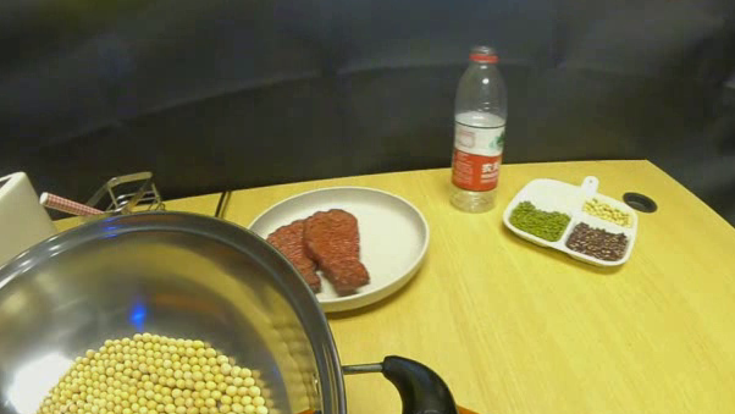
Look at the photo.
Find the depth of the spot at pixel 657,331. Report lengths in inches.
Approximately 11.1 inches.

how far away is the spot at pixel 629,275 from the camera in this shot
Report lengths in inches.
The camera is 14.0 inches from the spot at pixel 629,275.

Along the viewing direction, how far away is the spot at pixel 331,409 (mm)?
Approximately 114 millimeters.

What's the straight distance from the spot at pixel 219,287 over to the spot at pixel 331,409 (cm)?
My estimate is 11.8 centimeters.

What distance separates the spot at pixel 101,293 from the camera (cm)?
Approximately 21.2 centimeters.

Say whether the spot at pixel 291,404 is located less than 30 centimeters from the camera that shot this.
Yes.

